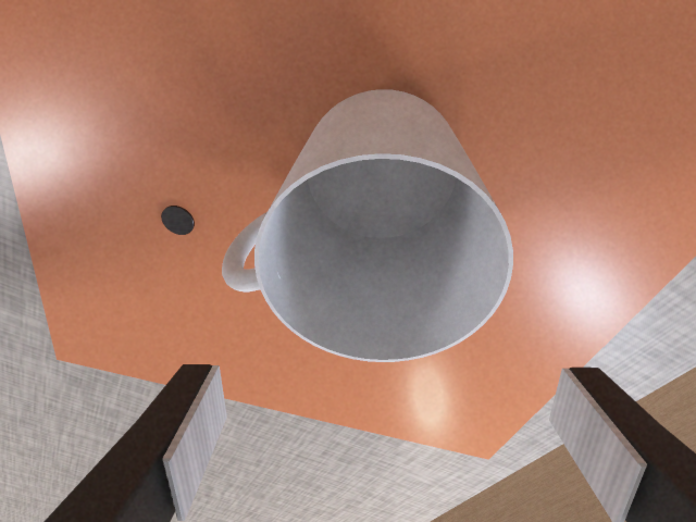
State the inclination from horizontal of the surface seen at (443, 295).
89 degrees.
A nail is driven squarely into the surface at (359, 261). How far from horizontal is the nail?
1 degree.
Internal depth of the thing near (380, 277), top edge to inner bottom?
10 cm.
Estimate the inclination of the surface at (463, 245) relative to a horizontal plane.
89 degrees.
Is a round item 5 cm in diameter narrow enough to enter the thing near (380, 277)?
Yes.
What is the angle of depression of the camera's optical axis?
55 degrees.
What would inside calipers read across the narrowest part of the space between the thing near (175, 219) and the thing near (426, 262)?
6 cm.
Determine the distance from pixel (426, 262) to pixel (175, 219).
16 cm.
